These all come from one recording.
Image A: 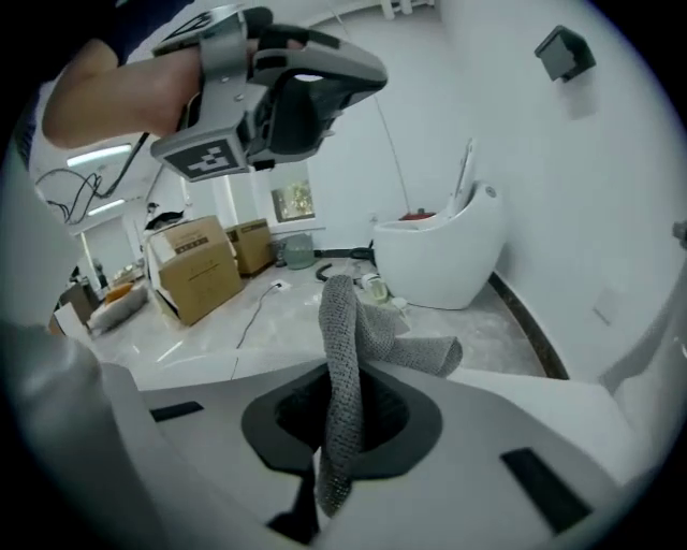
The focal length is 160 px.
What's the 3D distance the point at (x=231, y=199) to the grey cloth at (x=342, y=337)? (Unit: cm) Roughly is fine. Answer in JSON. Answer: {"result_cm": 335}
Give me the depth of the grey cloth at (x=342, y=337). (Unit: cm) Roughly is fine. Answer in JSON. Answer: {"result_cm": 9}
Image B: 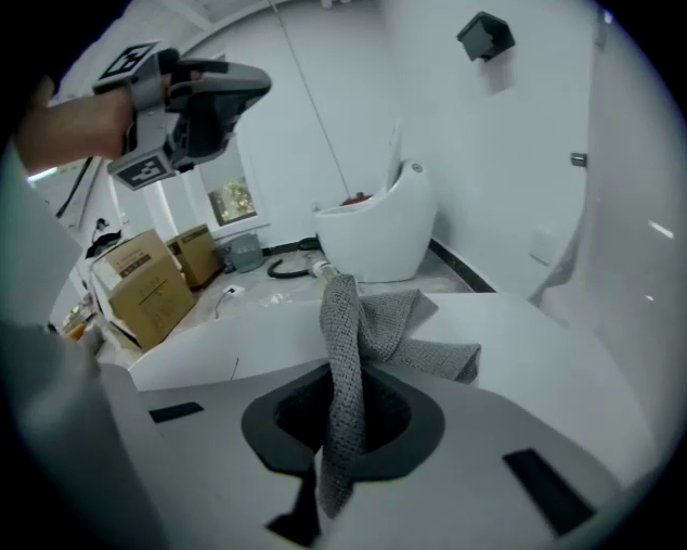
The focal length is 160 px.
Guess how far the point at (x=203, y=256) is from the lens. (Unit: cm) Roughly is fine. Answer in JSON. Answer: {"result_cm": 146}
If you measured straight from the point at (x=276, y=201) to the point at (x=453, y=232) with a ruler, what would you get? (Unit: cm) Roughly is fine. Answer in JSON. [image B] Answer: {"result_cm": 165}
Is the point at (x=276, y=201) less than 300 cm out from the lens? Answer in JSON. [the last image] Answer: {"result": true}
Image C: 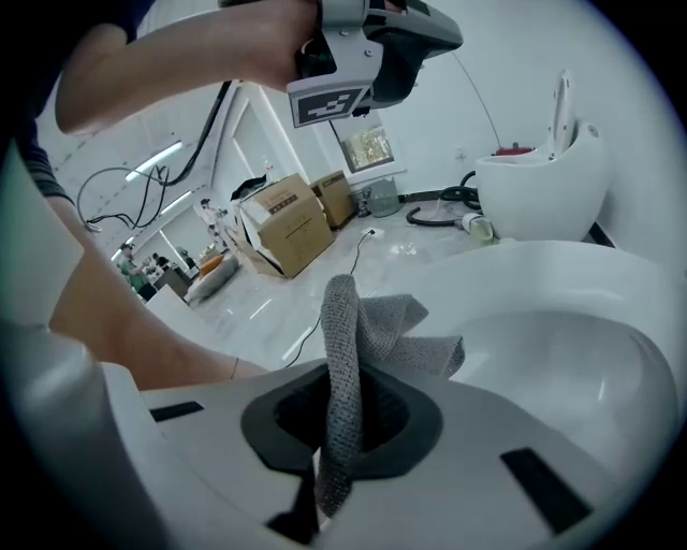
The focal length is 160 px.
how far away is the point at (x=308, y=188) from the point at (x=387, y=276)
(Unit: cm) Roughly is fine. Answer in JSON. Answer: {"result_cm": 101}
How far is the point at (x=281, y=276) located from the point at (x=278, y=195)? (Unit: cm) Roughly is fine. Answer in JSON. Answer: {"result_cm": 70}
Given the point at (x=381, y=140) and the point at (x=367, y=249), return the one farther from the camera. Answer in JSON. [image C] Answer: {"result": "point at (x=381, y=140)"}
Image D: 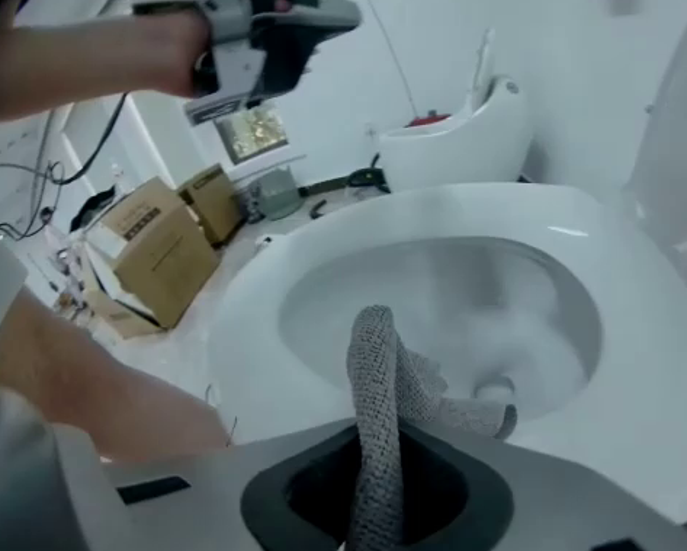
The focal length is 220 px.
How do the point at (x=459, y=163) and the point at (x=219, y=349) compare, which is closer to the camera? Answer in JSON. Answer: {"result": "point at (x=219, y=349)"}
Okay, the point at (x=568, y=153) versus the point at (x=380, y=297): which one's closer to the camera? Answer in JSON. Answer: {"result": "point at (x=380, y=297)"}
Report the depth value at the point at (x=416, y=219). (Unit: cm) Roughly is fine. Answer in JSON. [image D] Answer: {"result_cm": 28}
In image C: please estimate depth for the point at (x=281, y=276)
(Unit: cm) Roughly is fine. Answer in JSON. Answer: {"result_cm": 142}
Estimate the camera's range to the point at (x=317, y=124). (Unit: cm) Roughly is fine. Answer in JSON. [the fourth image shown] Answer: {"result_cm": 165}
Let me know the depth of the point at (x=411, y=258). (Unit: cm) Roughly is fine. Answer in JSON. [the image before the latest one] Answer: {"result_cm": 95}
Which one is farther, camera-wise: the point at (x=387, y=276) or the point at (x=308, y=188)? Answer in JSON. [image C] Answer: {"result": "point at (x=308, y=188)"}
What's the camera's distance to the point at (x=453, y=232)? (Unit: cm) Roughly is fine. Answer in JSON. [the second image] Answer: {"result_cm": 91}
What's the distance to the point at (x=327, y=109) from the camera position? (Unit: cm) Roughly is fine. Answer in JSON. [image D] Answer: {"result_cm": 156}
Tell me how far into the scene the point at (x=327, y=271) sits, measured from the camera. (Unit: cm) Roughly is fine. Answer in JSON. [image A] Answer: {"result_cm": 156}
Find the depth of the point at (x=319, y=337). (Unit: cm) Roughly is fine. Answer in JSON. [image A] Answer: {"result_cm": 79}
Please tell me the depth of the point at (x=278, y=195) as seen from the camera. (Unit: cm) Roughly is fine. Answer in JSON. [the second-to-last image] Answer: {"result_cm": 112}
